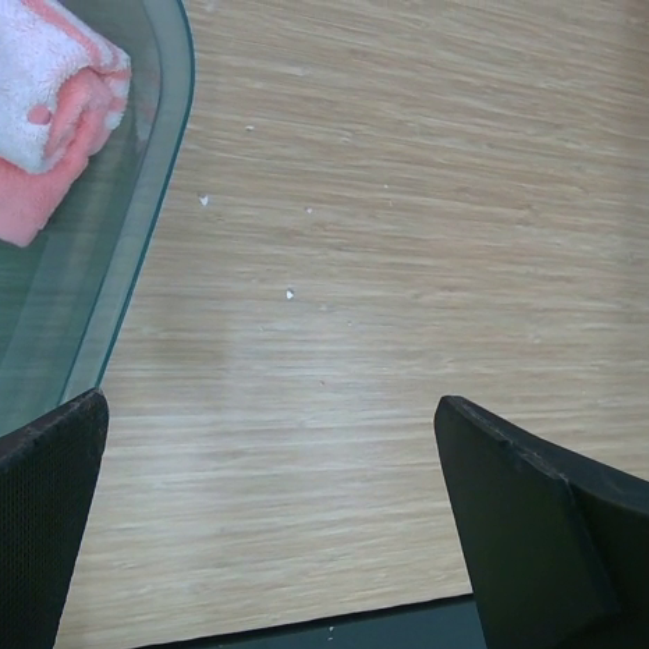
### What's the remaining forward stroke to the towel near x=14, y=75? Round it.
Approximately 15 centimeters.

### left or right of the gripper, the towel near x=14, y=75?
Looks like left.

